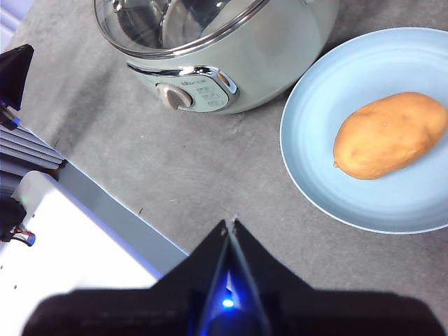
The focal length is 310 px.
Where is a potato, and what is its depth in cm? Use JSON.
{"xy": [390, 135], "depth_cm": 25.5}
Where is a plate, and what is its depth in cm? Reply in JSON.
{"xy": [329, 182], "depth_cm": 31.7}
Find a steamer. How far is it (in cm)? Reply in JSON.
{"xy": [231, 49], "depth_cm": 26.8}
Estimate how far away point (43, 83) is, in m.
0.580
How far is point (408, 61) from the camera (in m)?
0.317
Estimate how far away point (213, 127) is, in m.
0.400
